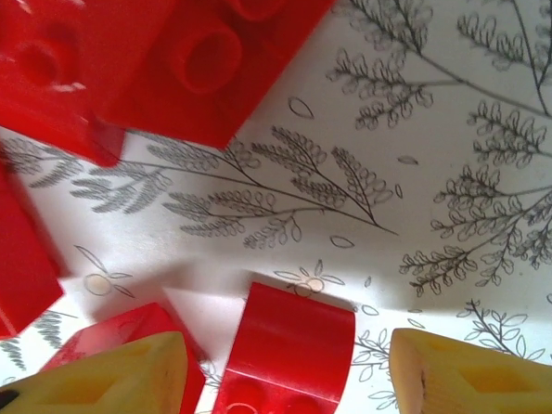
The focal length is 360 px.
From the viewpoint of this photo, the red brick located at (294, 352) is 9.3 centimetres away.
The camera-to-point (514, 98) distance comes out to 8.1 centimetres.
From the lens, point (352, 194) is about 9.3 centimetres away.
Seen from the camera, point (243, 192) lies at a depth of 9.6 centimetres.
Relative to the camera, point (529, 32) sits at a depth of 7.6 centimetres.
